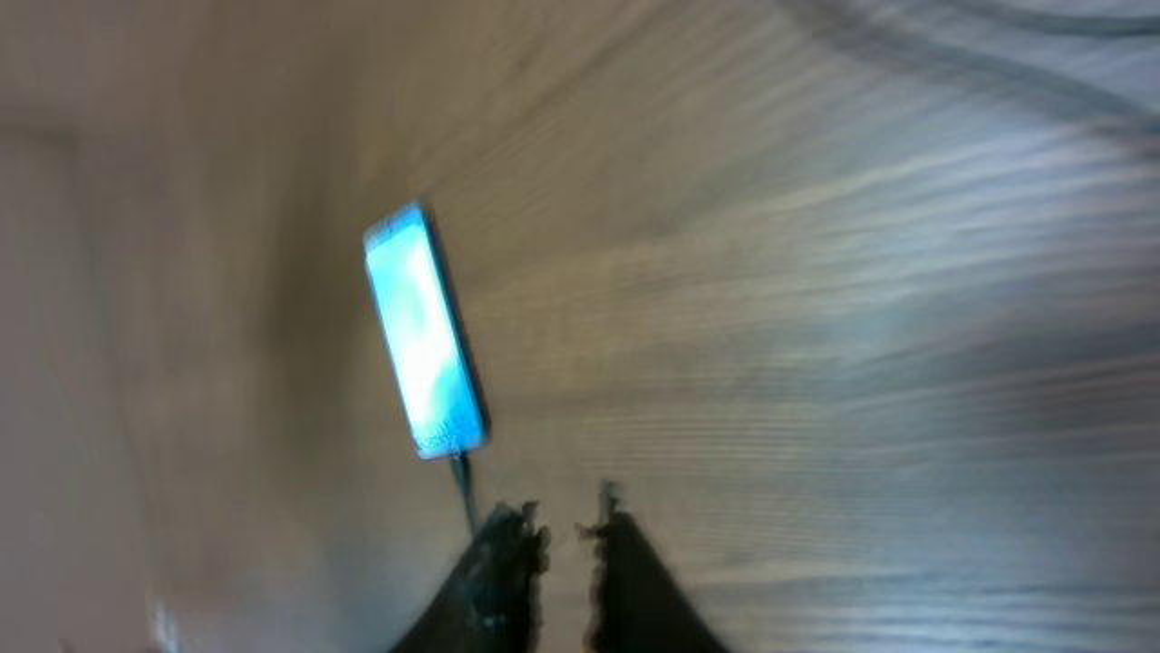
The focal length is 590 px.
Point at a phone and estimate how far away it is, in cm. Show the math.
Pixel: (408, 287)
Opposite edges: (389, 218), (456, 453)
Size in pixels = sqrt((456 - 389)^2 + (453 - 218)^2) = 244 px
Physical size: about 17.2 cm
Depth = focal length * physical size / size in pixels = 590 * 17.2 / 244 = 41.6 cm
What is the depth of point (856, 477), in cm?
25.2
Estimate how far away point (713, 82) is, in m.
0.269
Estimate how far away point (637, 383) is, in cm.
31.2
